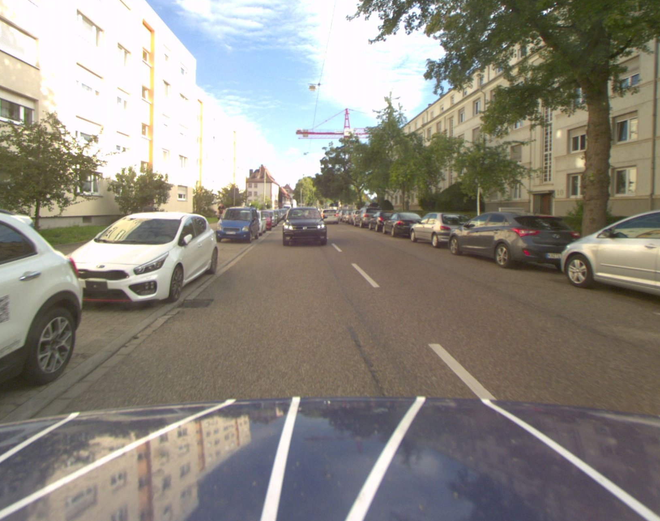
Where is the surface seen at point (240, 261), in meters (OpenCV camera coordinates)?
(-2.94, 0.02, 11.73)

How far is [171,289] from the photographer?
5.91 metres

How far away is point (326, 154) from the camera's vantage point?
191 feet

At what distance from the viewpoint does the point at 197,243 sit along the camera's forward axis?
7563 mm

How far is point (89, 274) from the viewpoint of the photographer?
5.15 m

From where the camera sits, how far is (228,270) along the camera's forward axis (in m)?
10.2

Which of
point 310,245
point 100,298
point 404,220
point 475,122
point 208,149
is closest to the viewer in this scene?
point 100,298

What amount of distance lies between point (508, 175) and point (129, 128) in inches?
895

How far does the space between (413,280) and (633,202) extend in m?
20.3

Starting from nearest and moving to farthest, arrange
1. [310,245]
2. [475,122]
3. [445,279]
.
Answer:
[445,279] < [310,245] < [475,122]

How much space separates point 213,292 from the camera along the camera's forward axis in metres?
7.39

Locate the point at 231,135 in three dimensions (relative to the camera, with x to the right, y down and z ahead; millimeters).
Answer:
(-16388, -20428, 57246)

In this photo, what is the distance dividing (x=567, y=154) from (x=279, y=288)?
26.5 m

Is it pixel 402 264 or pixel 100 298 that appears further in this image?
pixel 402 264

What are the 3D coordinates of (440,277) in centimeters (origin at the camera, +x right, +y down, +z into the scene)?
(242, 33, 865)

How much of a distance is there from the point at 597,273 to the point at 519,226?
2.66m

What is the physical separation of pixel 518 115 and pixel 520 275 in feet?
30.2

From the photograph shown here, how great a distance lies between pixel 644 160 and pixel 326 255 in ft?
63.9

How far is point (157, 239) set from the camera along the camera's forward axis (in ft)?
26.7

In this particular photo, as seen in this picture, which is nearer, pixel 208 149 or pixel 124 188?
pixel 124 188

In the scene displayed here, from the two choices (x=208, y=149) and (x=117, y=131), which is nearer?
(x=117, y=131)

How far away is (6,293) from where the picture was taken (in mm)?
2688

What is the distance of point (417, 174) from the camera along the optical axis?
32.4 m
